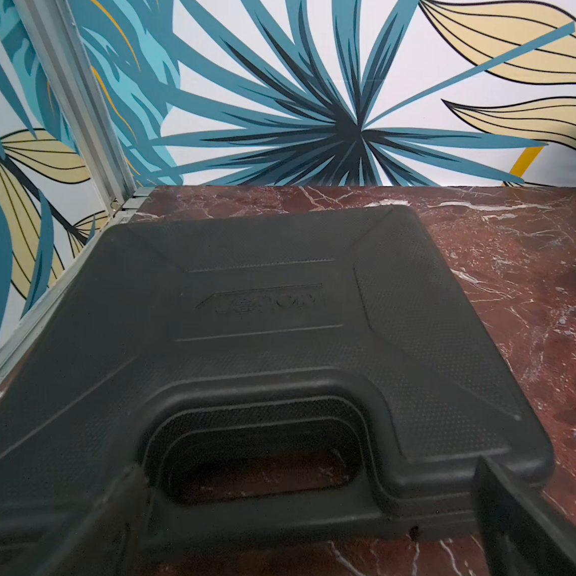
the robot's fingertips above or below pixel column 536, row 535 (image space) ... above
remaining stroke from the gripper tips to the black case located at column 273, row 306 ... 4 inches
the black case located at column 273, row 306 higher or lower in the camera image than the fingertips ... higher
